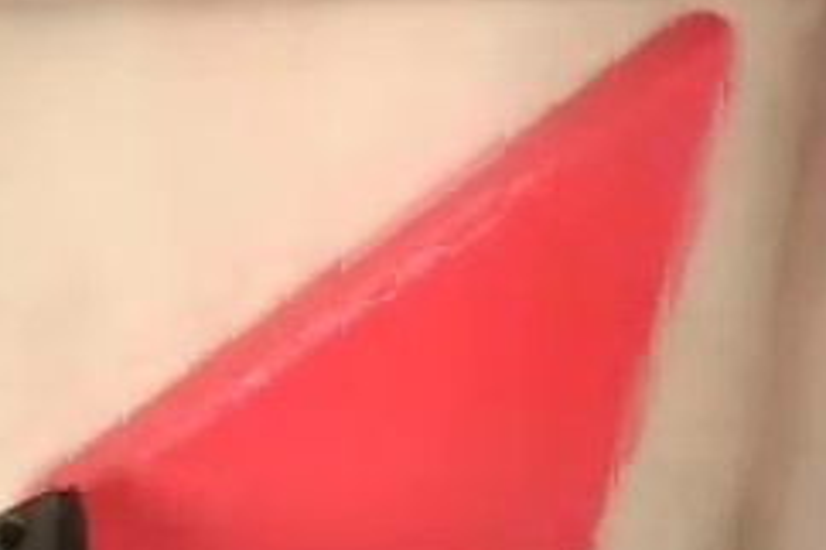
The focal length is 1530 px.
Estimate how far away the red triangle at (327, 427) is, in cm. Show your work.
Physical size ≈ 3.8 cm
Edge pixels: (173, 384), (604, 504)
Size in pixels = √((604 − 173)² + (504 − 384)²) = 447 px
Depth = focal length × physical size ÷ size in pixels = 1530 × 3.8 ÷ 447 = 13.0 cm
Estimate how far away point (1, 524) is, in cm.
11.4
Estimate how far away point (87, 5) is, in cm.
11.7
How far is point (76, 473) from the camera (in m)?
0.13
